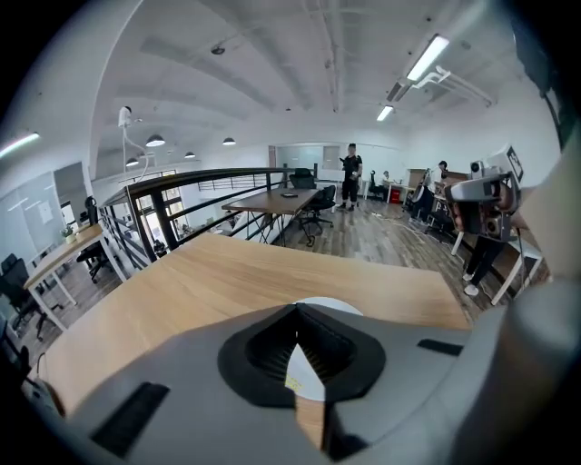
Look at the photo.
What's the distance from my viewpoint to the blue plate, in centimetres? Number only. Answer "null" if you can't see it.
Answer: null
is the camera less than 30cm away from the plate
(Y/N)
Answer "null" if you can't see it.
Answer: Y
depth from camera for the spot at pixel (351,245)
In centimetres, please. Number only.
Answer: 190.3
